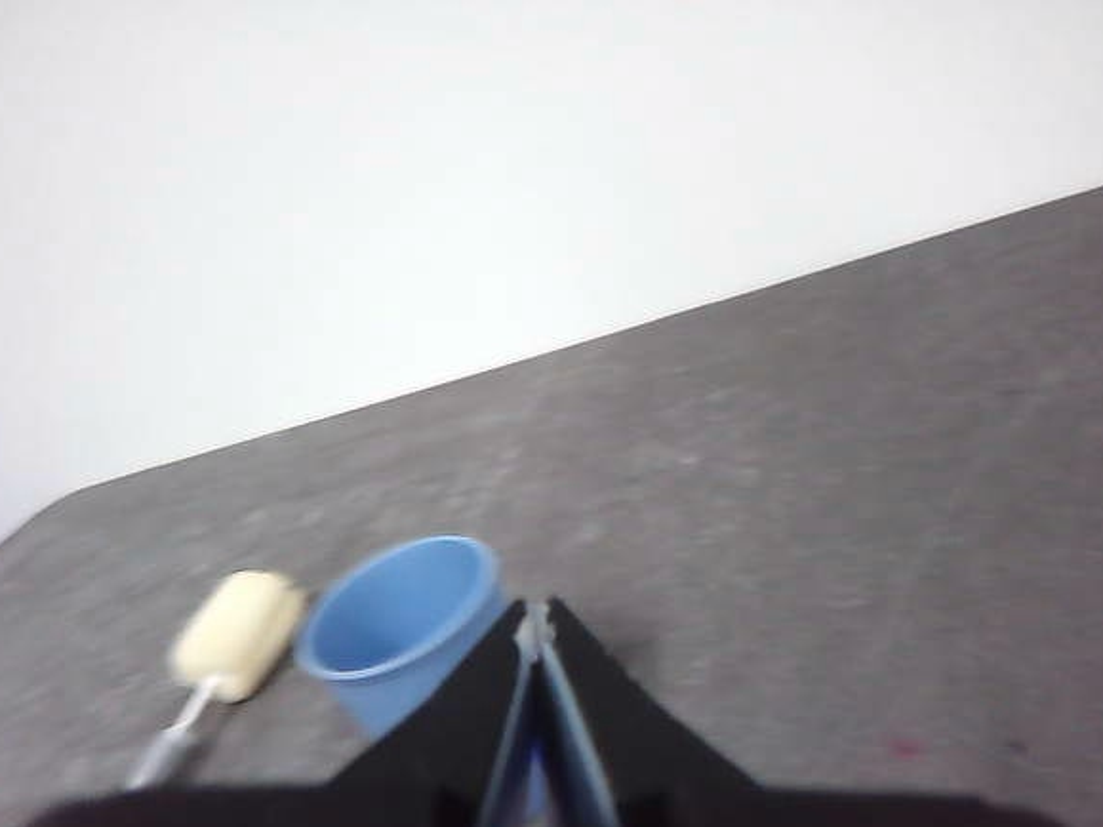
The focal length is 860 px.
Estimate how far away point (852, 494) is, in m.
0.459
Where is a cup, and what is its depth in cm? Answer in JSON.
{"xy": [402, 618], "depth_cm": 38.1}
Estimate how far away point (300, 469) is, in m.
0.826
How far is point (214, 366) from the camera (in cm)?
93.6
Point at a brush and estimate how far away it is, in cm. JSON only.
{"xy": [227, 650], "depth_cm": 52.0}
